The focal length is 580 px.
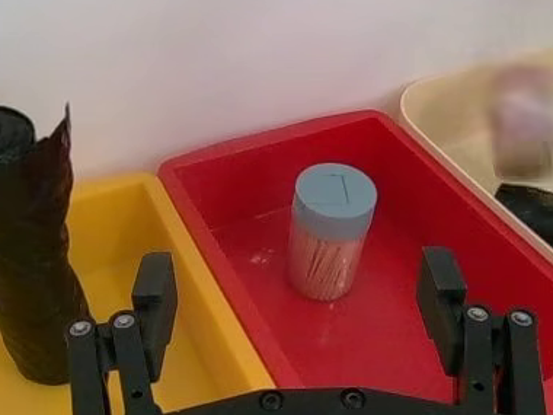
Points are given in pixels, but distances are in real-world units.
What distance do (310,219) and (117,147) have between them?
0.448 ft

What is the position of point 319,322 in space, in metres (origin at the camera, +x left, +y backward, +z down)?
(-0.028, -0.375, 0.075)

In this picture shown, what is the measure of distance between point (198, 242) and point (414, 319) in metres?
0.155

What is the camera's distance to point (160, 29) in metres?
0.340

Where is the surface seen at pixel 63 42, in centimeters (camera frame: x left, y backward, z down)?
(11.7, -31.8, -9.1)

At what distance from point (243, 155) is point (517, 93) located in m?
0.283

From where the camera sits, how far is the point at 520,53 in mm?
502

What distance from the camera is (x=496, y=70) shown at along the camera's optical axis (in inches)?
19.41

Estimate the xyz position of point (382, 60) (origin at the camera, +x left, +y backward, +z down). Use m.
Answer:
(-0.079, -0.433, -0.111)

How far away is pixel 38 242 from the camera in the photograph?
261mm

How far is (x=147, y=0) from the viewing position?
0.325 metres

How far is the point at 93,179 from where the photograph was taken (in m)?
0.383

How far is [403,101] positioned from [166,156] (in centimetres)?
18.3

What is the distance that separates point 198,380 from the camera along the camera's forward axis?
13.28 inches

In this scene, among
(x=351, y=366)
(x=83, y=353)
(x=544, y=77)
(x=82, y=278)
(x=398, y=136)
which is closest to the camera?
(x=83, y=353)

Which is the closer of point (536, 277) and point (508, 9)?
point (536, 277)

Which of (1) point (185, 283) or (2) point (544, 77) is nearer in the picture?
(1) point (185, 283)

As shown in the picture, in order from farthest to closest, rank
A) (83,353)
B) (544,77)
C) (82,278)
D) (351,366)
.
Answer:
1. (544,77)
2. (82,278)
3. (351,366)
4. (83,353)

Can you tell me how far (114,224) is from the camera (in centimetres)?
37.5

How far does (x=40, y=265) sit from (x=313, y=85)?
9.19 inches

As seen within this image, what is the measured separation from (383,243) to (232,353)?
7.44 inches

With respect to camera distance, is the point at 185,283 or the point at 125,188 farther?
the point at 125,188

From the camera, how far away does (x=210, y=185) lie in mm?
400
